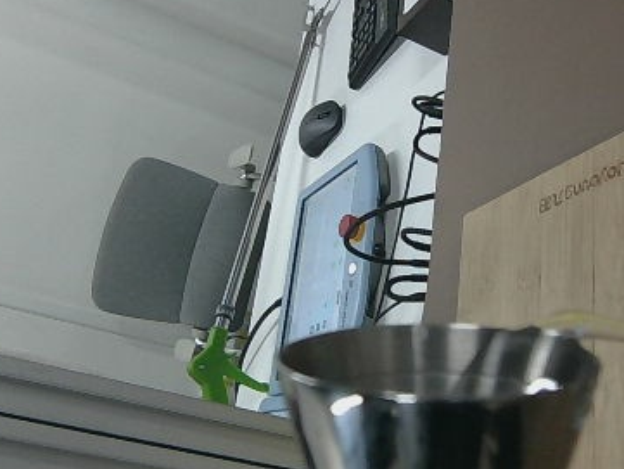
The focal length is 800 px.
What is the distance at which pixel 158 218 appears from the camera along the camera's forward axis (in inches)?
89.02

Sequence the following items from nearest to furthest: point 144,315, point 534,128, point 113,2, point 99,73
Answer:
1. point 534,128
2. point 144,315
3. point 113,2
4. point 99,73

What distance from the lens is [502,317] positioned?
1.628 feet

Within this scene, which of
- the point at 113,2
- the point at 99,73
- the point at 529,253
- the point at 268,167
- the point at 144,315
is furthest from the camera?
the point at 99,73

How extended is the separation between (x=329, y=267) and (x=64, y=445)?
583mm

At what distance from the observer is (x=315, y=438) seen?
0.190 m

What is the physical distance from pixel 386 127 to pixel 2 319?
1723mm

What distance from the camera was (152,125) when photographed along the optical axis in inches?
107.71

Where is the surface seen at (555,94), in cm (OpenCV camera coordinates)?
(16.8, -9.6, 54.2)

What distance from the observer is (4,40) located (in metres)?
2.559

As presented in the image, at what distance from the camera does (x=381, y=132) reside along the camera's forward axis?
105.3 cm

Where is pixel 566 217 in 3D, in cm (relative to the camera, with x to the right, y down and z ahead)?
(15.0, -1.0, 46.8)

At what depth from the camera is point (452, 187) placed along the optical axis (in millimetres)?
635

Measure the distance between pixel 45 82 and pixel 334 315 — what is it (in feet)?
6.385

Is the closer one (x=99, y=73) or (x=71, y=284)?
(x=71, y=284)

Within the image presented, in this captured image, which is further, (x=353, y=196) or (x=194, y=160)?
(x=194, y=160)

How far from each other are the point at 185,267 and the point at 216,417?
5.953 feet

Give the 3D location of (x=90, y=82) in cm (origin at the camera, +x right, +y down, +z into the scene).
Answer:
(-72.1, -49.8, 266.8)

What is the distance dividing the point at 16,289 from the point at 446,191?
203.5 cm

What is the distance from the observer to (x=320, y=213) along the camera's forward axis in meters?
1.092

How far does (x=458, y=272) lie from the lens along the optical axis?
585 mm

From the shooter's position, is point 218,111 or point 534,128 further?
point 218,111

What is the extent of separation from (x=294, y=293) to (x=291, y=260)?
0.164ft
